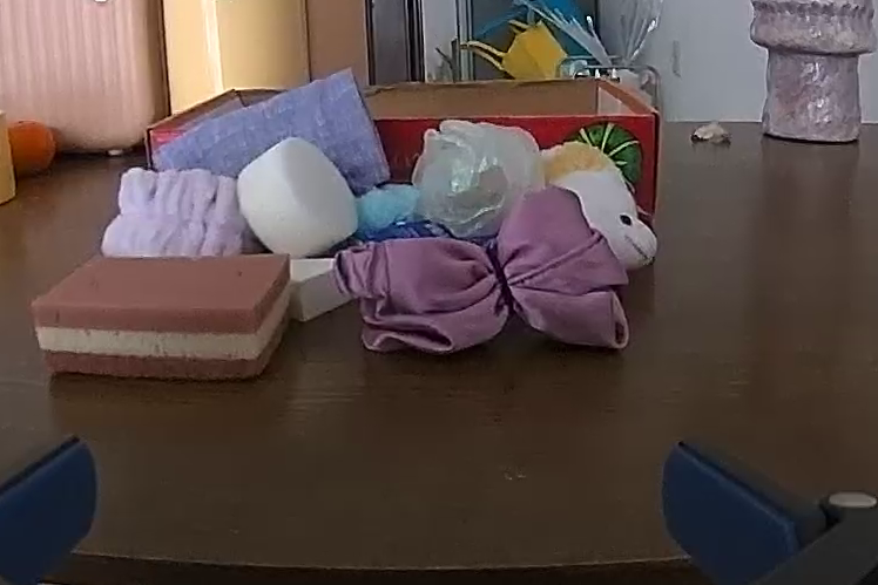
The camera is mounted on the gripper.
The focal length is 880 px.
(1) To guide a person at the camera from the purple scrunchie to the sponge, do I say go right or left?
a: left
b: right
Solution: a
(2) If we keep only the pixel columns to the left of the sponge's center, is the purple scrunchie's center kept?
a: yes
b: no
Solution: b
